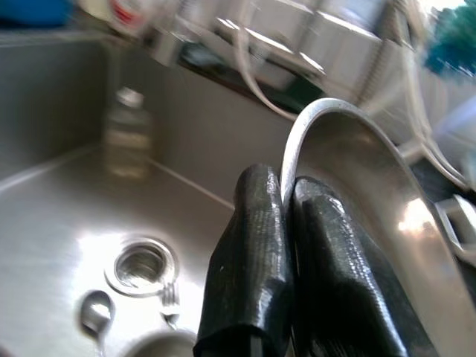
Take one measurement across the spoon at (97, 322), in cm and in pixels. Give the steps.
Physical size ≈ 3.5 cm
Endpoints: (80, 318), (108, 325)
Size in pixels = √((108 − 80)² + (325 − 318)²) = 29 px
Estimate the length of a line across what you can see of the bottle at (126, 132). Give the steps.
Physical size ≈ 7.9 cm
Endpoints: (105, 132), (150, 132)
Size in pixels = 150 − 105 = 45 px
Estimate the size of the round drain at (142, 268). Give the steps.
Physical size ≈ 9.5 cm
Endpoints: (127, 294), (159, 241)
Size in pixels = √((159 − 127)² + (294 − 241)²) = 62 px
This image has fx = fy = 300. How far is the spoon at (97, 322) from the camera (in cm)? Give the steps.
Depth = focal length × physical size ÷ size in pixels = 300 × 3.5 ÷ 29 = 36.2 cm
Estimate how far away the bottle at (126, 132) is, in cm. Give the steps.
Depth = focal length × physical size ÷ size in pixels = 300 × 7.9 ÷ 45 = 52.7 cm
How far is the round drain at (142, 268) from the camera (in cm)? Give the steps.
Depth = focal length × physical size ÷ size in pixels = 300 × 9.5 ÷ 62 = 46.0 cm
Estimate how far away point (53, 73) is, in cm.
46.0
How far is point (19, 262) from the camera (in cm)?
40.2
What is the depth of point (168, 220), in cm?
52.9
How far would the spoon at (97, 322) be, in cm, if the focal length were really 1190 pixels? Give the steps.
Depth = focal length × physical size ÷ size in pixels = 1190 × 3.5 ÷ 29 = 143.6 cm
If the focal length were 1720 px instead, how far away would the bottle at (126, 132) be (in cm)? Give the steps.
Depth = focal length × physical size ÷ size in pixels = 1720 × 7.9 ÷ 45 = 302.0 cm
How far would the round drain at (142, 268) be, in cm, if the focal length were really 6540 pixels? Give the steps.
Depth = focal length × physical size ÷ size in pixels = 6540 × 9.5 ÷ 62 = 1002.1 cm
